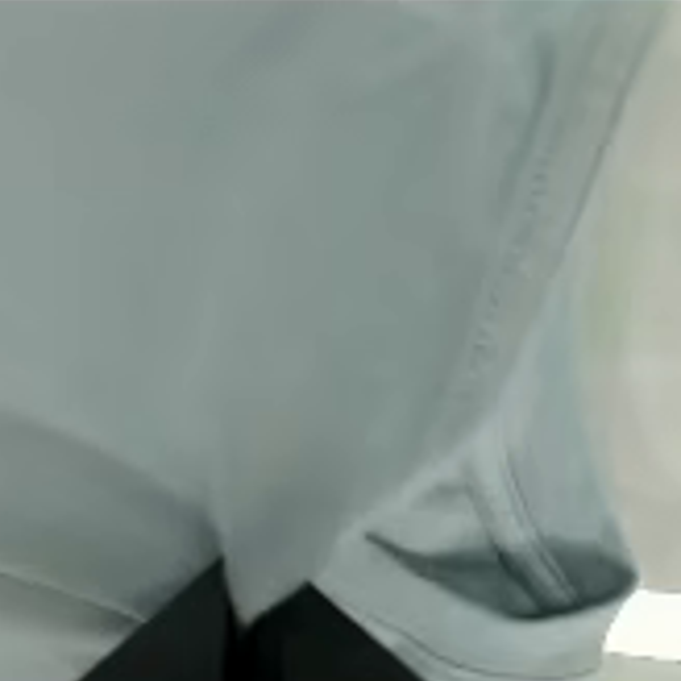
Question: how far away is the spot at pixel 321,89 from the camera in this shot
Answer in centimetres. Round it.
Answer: approximately 22 cm

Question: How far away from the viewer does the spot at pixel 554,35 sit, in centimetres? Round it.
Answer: approximately 21 cm

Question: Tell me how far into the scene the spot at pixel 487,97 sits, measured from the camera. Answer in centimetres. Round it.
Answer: approximately 22 cm

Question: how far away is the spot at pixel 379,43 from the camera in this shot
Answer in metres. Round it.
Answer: approximately 0.21 m

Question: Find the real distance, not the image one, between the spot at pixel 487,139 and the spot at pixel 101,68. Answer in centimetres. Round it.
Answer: approximately 9 cm

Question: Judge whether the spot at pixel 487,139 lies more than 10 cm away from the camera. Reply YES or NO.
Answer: YES

